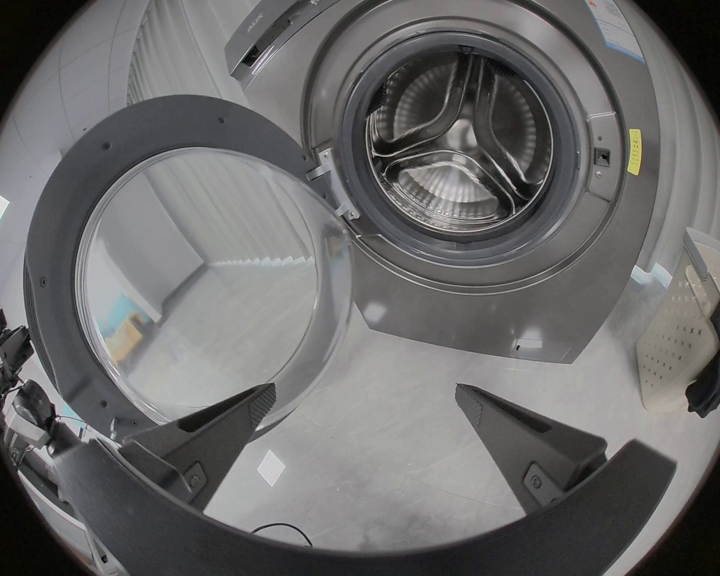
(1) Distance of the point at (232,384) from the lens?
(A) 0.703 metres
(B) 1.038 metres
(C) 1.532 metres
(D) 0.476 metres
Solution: A
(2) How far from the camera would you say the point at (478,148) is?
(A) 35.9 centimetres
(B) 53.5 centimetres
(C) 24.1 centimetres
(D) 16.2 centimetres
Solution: A
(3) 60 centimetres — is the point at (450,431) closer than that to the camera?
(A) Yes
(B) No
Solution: A
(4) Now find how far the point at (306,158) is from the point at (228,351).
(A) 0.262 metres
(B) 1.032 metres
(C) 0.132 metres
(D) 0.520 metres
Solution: B
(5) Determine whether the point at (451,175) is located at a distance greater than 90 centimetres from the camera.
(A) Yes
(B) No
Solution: B
